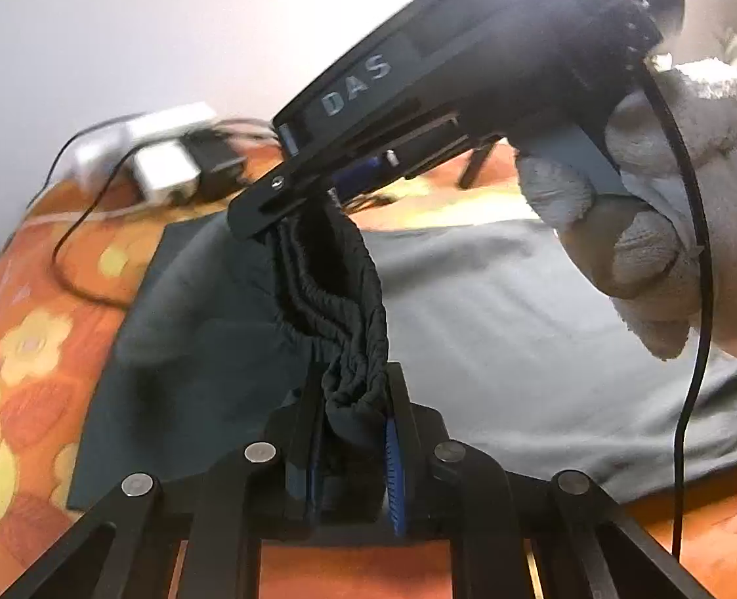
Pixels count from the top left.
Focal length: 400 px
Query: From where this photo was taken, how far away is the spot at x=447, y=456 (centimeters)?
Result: 7.8 cm
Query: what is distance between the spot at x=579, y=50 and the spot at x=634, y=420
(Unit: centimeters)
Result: 21.4 cm
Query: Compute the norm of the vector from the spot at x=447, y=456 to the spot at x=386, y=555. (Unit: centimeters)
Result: 13.6 cm
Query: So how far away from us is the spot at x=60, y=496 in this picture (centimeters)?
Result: 16.1 cm
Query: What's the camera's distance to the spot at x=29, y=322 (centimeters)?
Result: 24.9 cm
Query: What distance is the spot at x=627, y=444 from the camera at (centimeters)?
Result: 18.5 cm
